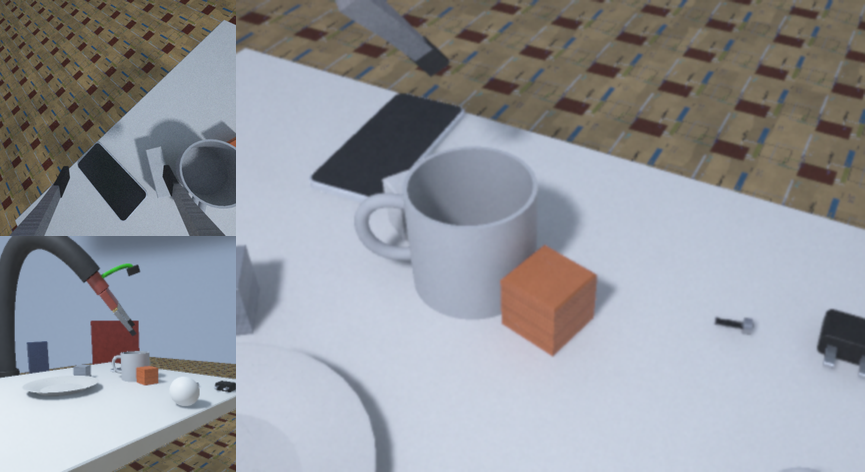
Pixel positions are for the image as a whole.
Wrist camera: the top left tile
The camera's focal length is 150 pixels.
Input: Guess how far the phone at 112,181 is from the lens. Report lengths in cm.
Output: approximately 31.2 centimeters
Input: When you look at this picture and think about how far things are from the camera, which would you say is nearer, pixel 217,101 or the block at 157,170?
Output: the block at 157,170
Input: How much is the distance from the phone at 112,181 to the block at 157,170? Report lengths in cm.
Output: approximately 10.2 centimeters
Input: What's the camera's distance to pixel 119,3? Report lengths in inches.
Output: approximately 54.0 inches
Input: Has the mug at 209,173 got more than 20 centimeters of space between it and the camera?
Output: yes
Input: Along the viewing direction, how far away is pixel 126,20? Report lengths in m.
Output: approximately 1.291 meters
